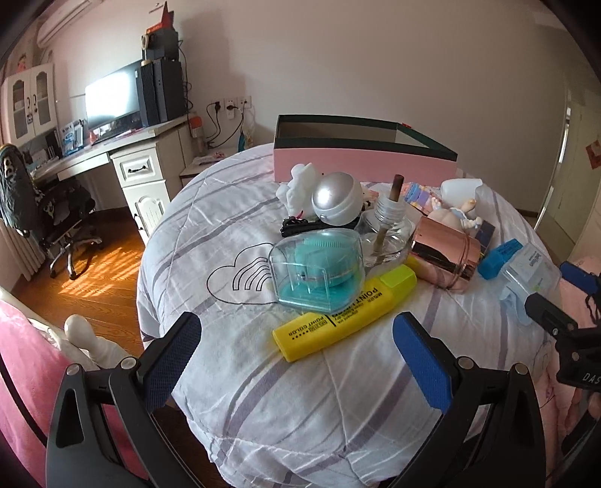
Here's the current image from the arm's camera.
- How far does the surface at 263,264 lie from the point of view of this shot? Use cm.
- Approximately 17.2cm
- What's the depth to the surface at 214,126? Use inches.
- Approximately 49.9in
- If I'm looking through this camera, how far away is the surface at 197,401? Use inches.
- Approximately 4.3in
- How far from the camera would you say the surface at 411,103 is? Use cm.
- Approximately 121.2cm
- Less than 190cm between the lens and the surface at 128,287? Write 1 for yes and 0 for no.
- 1
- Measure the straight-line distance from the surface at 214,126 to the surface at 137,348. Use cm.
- Approximately 132.7cm
